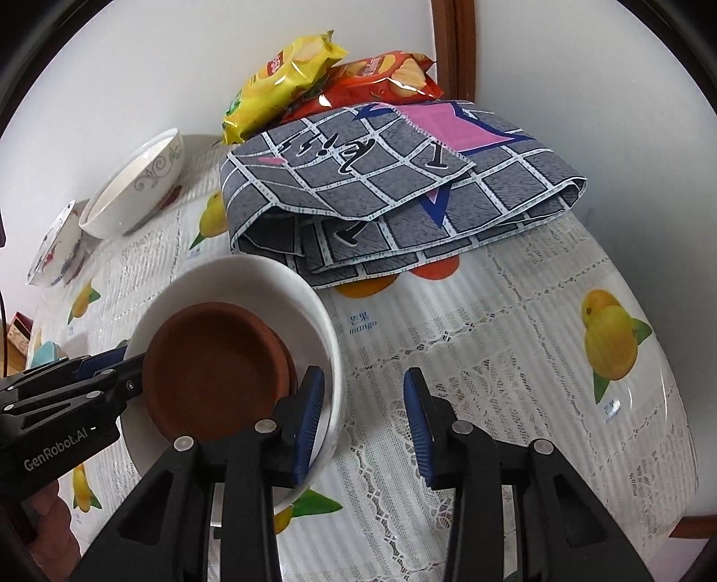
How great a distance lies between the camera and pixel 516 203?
150mm

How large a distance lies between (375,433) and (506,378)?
0.076 m

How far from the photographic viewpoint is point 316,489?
0.391ft

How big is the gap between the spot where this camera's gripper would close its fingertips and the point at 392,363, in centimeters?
2.3

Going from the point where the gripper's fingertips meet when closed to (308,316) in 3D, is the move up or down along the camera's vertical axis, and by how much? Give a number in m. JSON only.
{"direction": "up", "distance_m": 0.032}

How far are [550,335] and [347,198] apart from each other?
0.503 feet

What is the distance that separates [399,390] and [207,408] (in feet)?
0.316

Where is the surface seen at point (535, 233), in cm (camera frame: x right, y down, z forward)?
(12.7, -5.3, 17.2)

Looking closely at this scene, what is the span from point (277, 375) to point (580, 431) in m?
0.166

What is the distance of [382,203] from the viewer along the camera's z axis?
16.3 centimetres

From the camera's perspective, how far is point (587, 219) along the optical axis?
269 millimetres

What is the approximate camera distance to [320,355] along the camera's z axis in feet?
0.372

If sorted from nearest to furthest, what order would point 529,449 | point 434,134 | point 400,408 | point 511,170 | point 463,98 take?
point 529,449, point 400,408, point 511,170, point 434,134, point 463,98

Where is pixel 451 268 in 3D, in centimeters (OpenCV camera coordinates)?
(5.5, -2.3, 16.9)

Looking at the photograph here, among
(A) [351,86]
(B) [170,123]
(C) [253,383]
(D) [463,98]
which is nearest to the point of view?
(C) [253,383]

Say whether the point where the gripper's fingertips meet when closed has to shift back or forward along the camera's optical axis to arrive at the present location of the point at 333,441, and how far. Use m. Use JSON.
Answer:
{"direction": "back", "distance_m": 0.046}

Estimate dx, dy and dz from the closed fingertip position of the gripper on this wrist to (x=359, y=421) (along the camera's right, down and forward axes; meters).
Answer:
(-0.004, 0.024, 0.006)

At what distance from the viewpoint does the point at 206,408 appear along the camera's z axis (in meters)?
0.104

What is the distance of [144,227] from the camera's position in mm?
255

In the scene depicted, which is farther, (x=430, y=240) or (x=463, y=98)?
(x=463, y=98)

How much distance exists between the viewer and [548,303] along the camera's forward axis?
0.149 meters

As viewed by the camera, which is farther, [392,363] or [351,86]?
[351,86]

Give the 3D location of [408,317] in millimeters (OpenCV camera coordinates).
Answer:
(26, 7, 158)

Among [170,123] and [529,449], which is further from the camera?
[170,123]

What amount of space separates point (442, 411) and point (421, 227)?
0.119m

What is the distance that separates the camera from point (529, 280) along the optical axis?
0.158 metres

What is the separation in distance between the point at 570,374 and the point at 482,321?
0.218 feet
